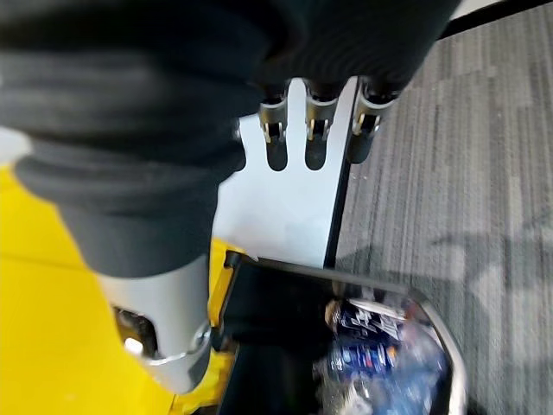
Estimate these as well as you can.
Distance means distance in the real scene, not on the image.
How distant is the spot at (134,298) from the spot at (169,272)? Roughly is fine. approx. 1 cm
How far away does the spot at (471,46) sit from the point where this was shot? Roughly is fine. approx. 71 cm
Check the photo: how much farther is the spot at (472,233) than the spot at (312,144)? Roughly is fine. approx. 40 cm
